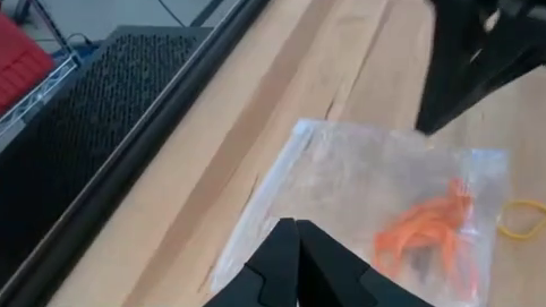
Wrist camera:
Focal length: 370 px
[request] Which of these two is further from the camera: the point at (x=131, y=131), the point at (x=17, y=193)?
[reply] The point at (x=17, y=193) is deeper.
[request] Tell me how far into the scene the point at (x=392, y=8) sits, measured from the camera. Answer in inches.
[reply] Around 16.2 in.
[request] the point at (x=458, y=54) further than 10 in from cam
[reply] no
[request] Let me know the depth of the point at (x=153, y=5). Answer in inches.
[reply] Estimated at 83.7 in.
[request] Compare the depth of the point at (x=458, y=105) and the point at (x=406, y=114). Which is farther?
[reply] The more distant is the point at (x=406, y=114).
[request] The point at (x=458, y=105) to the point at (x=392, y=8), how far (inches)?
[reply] Best guess: 9.5 in.
